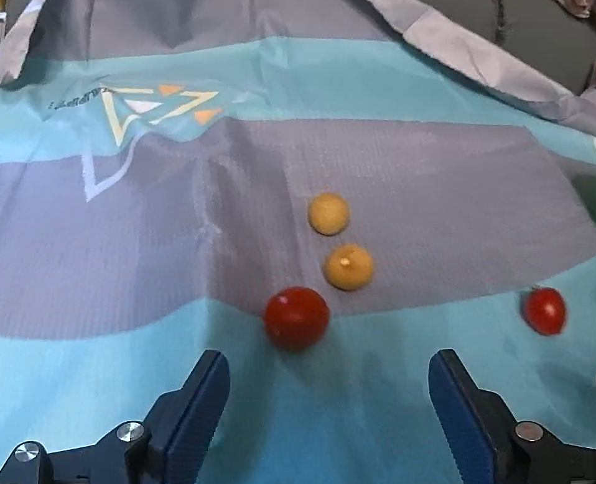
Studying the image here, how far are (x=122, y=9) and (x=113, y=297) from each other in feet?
1.340

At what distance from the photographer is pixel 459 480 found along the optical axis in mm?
124

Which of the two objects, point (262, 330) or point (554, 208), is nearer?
point (262, 330)

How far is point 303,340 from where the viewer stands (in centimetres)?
17.7

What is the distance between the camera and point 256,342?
0.175m

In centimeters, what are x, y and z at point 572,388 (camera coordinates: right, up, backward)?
(15.9, -8.5, -16.9)

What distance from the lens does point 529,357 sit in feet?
0.618

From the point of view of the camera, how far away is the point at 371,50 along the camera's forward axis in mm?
461

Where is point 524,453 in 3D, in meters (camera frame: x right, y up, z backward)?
(0.046, -0.044, -0.061)

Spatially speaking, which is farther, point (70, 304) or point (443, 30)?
point (443, 30)

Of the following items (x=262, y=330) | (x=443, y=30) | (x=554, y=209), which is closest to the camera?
(x=262, y=330)

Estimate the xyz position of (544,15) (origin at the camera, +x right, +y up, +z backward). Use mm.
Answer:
(415, 405, -478)

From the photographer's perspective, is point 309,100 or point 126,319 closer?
point 126,319

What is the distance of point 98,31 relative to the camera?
1.331 ft

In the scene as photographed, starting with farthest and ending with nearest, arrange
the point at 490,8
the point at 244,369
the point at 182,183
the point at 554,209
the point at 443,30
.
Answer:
the point at 490,8 → the point at 443,30 → the point at 554,209 → the point at 182,183 → the point at 244,369

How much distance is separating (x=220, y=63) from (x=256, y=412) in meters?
0.407

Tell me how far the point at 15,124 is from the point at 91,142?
0.119 metres

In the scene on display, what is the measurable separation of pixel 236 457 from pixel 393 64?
1.589 feet

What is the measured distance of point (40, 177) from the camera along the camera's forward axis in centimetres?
25.9

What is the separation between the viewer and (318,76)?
420 millimetres

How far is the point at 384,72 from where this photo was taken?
44.6 centimetres

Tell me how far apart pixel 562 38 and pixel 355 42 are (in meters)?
0.400

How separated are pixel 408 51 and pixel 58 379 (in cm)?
52.9
